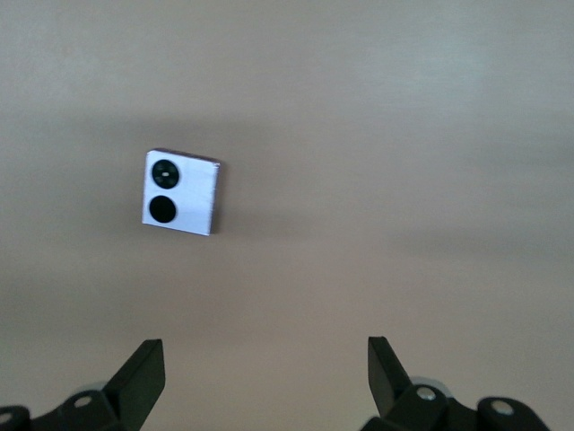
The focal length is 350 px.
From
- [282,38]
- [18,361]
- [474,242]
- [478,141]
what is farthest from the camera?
[18,361]

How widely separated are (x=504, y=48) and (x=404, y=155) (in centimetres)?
13.3

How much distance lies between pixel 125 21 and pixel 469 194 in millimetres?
390

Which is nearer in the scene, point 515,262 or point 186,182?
point 186,182

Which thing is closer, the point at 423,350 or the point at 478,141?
the point at 478,141

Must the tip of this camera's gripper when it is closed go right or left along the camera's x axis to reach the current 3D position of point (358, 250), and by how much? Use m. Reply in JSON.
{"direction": "right", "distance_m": 0.090}

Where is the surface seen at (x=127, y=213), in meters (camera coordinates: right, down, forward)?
(-0.184, -0.004, 0.393)

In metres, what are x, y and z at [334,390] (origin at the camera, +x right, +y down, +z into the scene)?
(0.062, 0.233, 0.465)

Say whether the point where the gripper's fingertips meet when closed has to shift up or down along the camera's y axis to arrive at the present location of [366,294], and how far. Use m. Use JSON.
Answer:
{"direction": "down", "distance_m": 0.034}

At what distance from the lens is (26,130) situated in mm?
366

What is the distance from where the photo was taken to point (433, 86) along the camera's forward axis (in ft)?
1.11

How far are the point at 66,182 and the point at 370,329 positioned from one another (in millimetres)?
395

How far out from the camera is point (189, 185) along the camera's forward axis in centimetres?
36.1

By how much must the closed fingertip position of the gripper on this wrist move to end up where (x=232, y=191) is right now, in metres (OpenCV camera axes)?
(-0.051, -0.087, 0.217)

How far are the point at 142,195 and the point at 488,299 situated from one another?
1.382 ft

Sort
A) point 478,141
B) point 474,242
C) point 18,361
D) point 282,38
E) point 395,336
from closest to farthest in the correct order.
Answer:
point 282,38
point 478,141
point 474,242
point 395,336
point 18,361

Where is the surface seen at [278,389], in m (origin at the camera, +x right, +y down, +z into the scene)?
(-0.015, 0.233, 0.468)

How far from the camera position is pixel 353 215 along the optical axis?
0.39m

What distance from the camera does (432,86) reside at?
1.111 ft

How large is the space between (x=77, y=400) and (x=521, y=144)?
413mm

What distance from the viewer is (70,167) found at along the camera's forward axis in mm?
377

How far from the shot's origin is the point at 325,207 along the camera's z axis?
0.38 metres

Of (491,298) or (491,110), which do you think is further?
(491,298)

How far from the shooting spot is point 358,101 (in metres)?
0.35

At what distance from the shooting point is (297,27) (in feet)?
1.07

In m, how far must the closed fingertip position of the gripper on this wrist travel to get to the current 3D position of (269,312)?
0.27

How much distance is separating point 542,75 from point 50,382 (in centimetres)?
69.4
